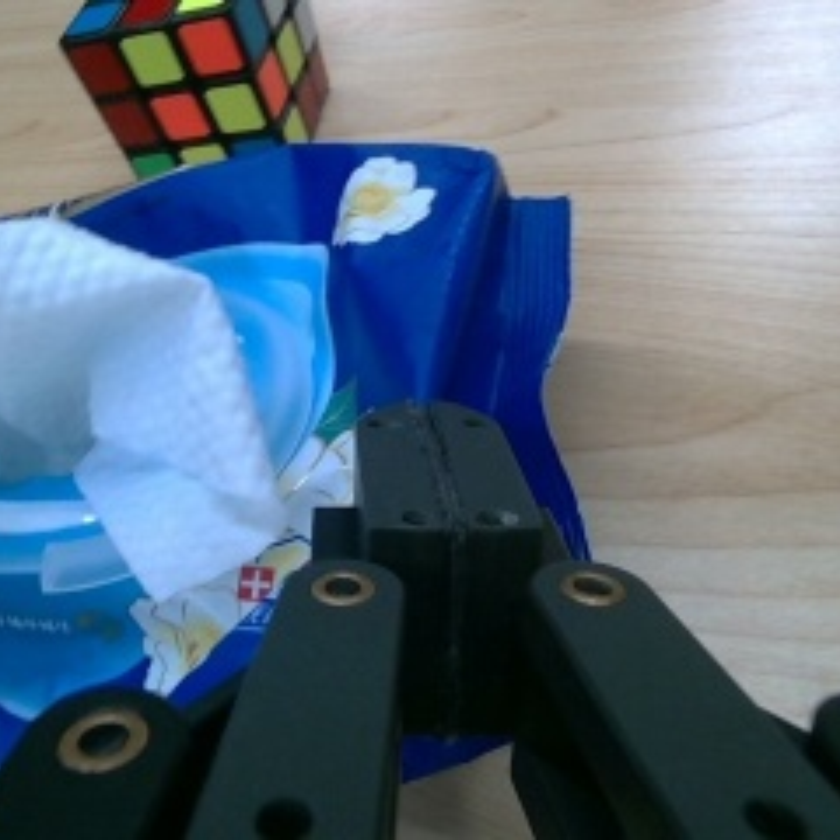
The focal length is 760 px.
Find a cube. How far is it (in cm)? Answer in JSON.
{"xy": [204, 78], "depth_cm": 21.6}
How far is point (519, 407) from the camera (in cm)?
15.4
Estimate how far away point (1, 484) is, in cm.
16.8
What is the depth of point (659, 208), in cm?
19.9
